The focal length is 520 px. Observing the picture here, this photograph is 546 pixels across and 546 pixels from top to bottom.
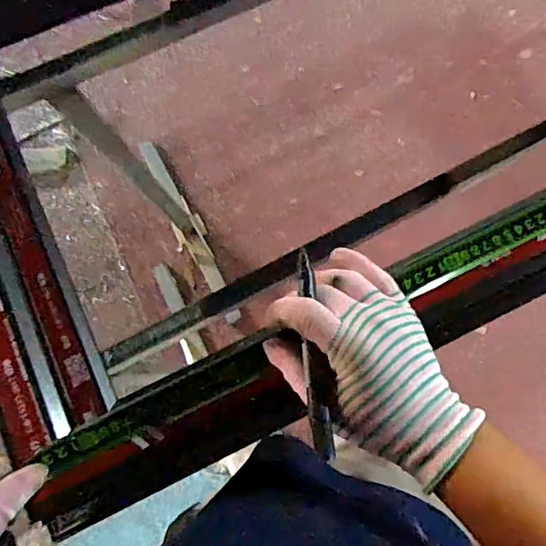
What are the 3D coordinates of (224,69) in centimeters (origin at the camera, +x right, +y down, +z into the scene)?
(-15.1, -63.3, 160.7)

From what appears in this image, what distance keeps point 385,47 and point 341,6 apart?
228 mm

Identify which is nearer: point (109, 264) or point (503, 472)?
point (503, 472)

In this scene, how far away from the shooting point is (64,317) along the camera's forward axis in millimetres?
495

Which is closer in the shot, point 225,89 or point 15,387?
point 15,387

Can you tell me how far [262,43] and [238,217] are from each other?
578 millimetres

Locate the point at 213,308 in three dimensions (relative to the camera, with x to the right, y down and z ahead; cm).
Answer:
(-6.4, 3.8, 57.9)

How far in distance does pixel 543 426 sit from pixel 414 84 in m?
1.039

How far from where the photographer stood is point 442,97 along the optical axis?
1565 mm

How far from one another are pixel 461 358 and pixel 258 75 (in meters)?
1.047

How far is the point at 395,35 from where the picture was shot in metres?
1.646

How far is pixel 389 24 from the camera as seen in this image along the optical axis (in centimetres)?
168.7

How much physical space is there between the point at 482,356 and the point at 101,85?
1344 millimetres

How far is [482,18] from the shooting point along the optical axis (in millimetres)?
1633

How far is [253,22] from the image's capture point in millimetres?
1599

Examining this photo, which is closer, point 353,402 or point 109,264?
point 353,402

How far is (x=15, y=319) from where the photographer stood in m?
0.406

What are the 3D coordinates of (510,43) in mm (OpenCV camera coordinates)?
(759, -733, 1602)

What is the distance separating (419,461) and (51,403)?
10.51 inches

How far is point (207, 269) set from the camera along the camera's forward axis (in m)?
1.528

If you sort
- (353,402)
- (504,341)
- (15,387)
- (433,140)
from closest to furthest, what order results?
(353,402) < (15,387) < (504,341) < (433,140)

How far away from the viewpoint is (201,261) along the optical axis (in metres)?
1.524

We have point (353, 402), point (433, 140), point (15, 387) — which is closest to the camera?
point (353, 402)
